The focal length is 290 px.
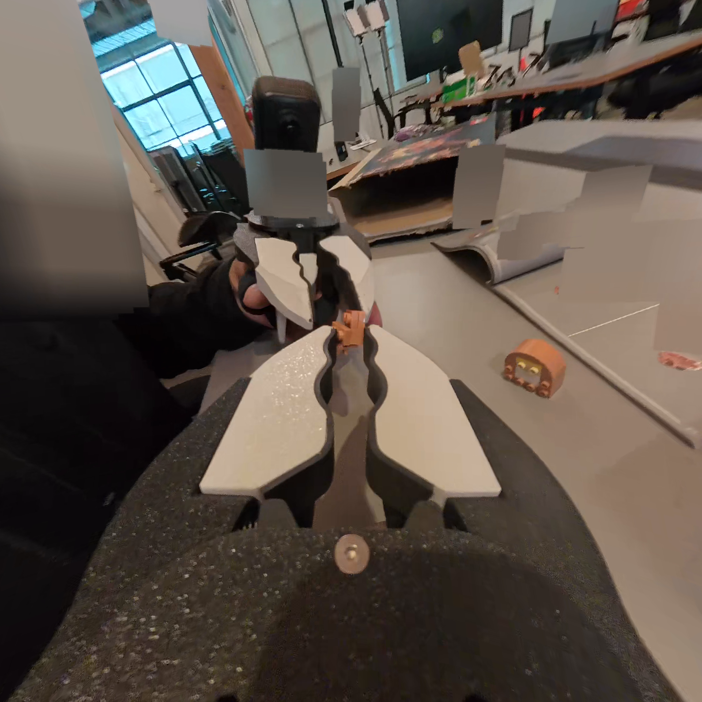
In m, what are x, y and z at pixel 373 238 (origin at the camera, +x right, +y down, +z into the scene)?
(0.035, -0.173, 0.456)

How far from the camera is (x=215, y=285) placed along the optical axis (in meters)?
0.317

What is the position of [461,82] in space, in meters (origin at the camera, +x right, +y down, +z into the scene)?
(1.106, -2.677, 2.936)

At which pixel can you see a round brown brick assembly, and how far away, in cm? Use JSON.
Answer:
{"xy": [535, 368], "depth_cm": 18.8}

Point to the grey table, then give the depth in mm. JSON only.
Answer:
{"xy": [456, 323], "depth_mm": 278}

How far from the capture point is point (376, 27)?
3.581 m

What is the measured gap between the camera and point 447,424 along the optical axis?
3.13 inches

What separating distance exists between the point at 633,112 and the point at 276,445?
2.928 meters

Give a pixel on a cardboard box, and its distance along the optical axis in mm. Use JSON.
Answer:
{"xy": [399, 190], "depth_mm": 650}

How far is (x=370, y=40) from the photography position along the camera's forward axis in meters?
4.328

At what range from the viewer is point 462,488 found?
64 mm

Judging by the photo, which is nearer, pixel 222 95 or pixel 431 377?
pixel 431 377

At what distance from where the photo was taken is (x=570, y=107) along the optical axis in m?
1.874

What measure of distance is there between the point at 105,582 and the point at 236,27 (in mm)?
6881

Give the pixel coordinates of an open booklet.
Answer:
(521, 268)

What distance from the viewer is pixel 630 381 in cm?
18.4

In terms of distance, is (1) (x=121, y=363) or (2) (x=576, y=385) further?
(1) (x=121, y=363)

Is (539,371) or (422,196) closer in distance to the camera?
(539,371)

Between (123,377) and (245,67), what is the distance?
6762 millimetres

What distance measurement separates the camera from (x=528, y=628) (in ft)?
0.138

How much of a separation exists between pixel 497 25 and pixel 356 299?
6.963m
